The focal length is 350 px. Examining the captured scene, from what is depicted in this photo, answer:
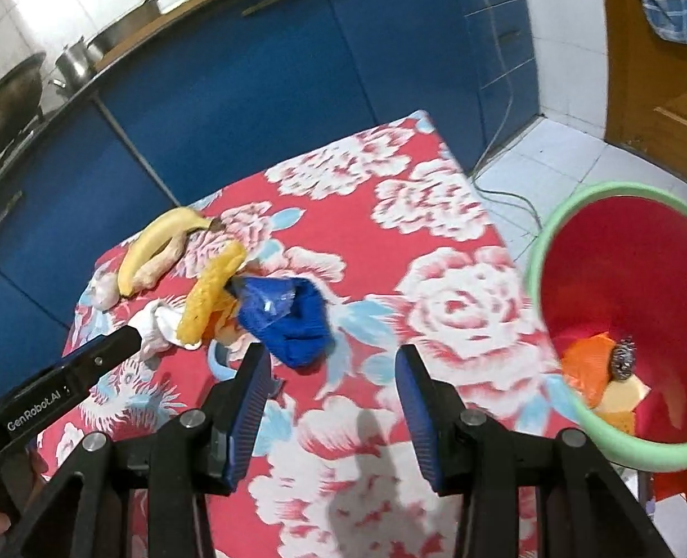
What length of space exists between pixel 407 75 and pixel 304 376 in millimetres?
756

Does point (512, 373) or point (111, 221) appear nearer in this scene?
point (512, 373)

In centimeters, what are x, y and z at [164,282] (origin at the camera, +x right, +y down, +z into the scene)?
(-20.9, 0.5, 36.5)

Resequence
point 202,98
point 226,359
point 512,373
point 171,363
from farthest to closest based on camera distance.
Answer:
1. point 202,98
2. point 171,363
3. point 226,359
4. point 512,373

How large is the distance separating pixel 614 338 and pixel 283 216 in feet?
1.49

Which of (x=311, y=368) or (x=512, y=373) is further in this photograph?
(x=311, y=368)

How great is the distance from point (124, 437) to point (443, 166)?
15.70 inches

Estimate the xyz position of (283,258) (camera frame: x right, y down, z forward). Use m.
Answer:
(-0.054, -0.019, 0.312)

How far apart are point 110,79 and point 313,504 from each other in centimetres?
63.6

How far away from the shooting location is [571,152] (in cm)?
96.6

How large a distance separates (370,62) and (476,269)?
0.63 metres

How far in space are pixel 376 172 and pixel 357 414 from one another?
0.24m

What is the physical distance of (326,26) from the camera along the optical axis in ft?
1.81

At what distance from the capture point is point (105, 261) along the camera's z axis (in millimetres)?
479

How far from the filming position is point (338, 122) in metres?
0.70

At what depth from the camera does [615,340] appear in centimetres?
35.6

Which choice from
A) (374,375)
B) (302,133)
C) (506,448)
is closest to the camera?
(506,448)

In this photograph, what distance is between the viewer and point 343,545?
6.04 inches

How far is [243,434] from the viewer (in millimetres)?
83

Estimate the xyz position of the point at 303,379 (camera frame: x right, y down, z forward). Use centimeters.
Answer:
(-2.7, 7.0, 23.0)

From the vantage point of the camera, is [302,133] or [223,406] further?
[302,133]

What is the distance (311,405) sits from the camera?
216 mm

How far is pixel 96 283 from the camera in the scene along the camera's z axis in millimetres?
365
